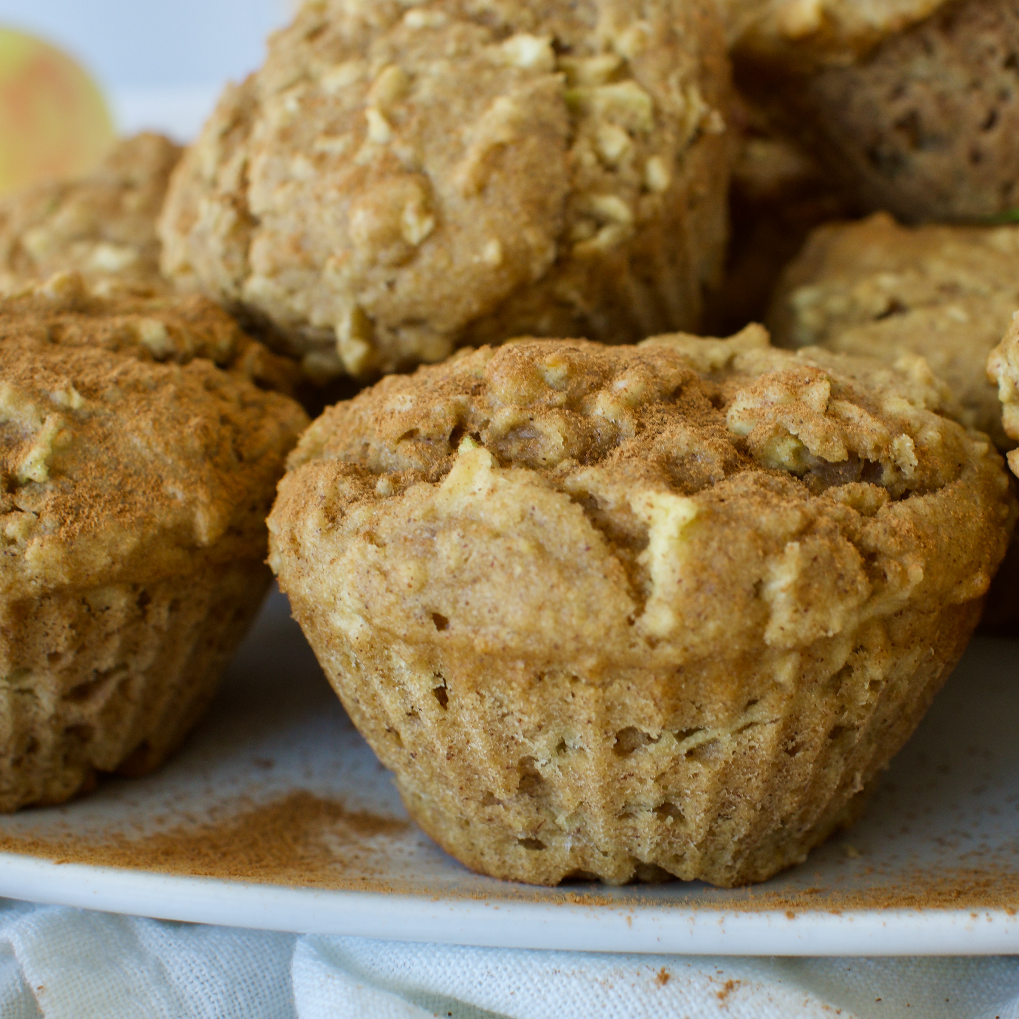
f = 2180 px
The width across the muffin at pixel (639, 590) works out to 6.8 cm.
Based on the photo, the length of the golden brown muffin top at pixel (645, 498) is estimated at 7.1 cm.
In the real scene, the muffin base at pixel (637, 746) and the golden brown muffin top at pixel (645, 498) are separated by 2.5 cm, point to point.
